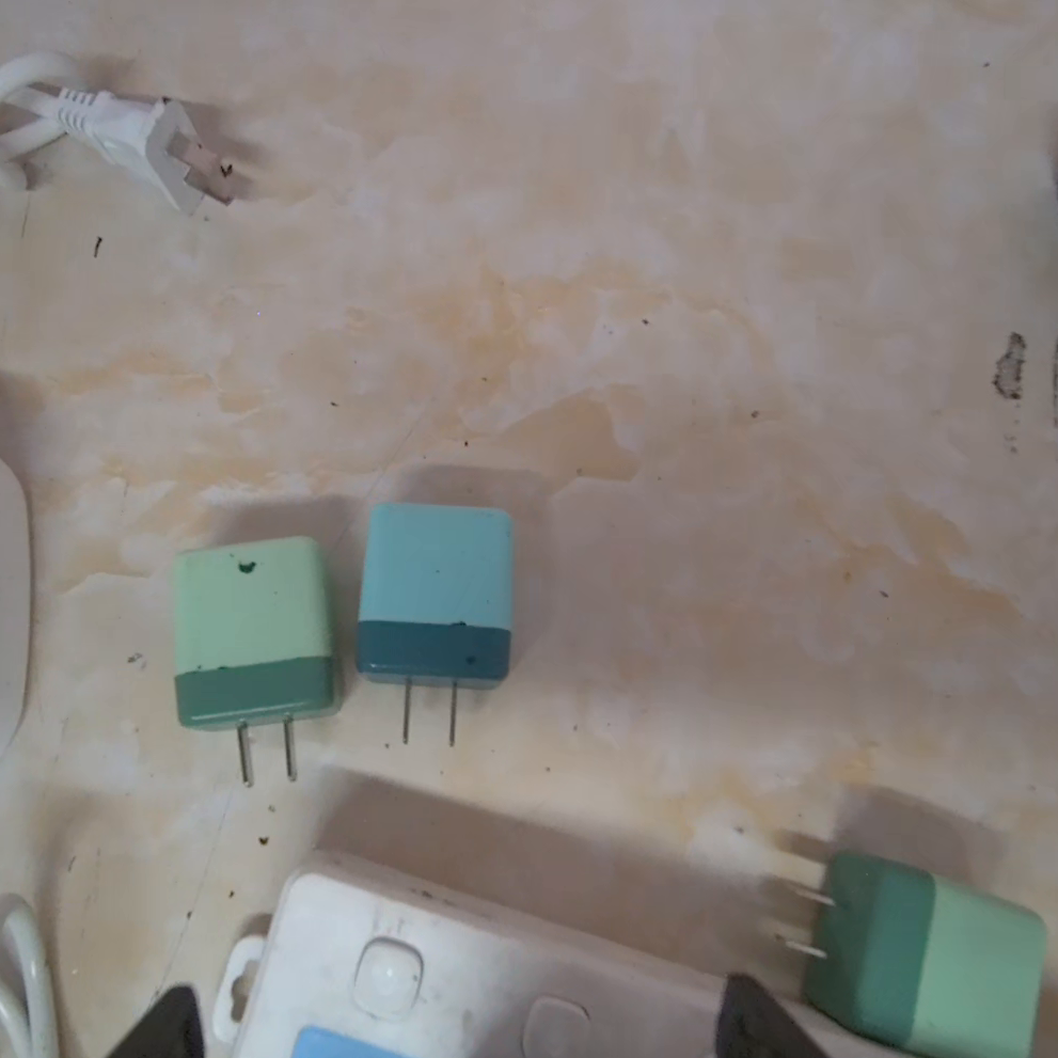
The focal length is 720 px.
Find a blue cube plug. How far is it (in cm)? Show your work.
Position in the image: (436, 569)
Edges: (357, 619), (511, 626)
Span in pixels = √((511 − 357)² + (626 − 619)²) = 154 px
True span ≈ 4.1 cm
Distance from the camera = focal length × true span ÷ span in pixels = 720 × 4.1 ÷ 154 = 19.2 cm
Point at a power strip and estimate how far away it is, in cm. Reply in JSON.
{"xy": [443, 978], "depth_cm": 17.4}
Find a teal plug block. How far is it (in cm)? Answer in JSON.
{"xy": [927, 978], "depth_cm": 17.9}
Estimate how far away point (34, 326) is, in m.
0.23
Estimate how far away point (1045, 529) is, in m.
0.23
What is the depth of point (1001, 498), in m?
0.23
